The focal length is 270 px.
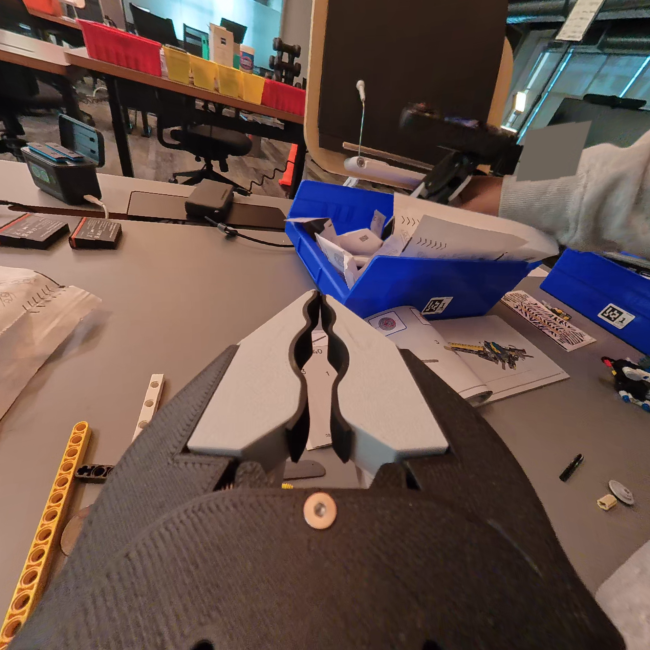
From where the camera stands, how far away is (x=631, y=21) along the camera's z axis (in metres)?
4.37

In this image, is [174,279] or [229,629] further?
[174,279]

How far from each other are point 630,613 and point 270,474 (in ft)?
0.91

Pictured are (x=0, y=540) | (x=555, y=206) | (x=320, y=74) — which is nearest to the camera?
(x=0, y=540)

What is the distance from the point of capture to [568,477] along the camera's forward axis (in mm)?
240

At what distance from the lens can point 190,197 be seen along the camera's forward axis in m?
0.45

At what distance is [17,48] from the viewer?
105.9 centimetres

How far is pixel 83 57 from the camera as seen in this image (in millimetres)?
1036

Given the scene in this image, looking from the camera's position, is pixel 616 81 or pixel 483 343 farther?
pixel 616 81

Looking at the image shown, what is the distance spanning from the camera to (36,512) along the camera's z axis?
0.14 metres

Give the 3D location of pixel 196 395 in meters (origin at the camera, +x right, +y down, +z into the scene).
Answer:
(-0.037, 0.020, 0.078)

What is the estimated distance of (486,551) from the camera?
0.04m

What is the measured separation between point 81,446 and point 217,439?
159 millimetres

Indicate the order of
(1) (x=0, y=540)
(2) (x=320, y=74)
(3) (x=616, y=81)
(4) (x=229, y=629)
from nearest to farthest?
(4) (x=229, y=629) → (1) (x=0, y=540) → (2) (x=320, y=74) → (3) (x=616, y=81)

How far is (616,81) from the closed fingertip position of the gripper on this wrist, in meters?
8.29

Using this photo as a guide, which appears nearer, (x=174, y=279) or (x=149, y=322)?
(x=149, y=322)

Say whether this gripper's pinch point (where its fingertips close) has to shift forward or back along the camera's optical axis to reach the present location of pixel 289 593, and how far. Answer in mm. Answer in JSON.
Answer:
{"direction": "back", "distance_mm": 112}

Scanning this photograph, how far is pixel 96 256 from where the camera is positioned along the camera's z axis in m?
0.31

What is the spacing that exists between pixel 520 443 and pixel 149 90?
181.7 centimetres

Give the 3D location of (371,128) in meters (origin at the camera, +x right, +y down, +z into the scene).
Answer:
(0.065, -0.274, 0.380)

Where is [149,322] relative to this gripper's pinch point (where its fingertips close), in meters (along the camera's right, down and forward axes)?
(-0.165, 0.012, 0.103)

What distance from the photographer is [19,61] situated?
98.6 cm

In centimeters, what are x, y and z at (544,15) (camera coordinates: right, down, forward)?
(367.4, -518.9, 457.1)

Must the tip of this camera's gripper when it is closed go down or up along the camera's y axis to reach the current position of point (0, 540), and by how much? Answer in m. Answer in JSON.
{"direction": "down", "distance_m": 0.120}

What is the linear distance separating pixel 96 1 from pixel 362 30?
5128 millimetres

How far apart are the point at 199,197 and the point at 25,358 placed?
0.35m

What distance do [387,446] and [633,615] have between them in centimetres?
26.3
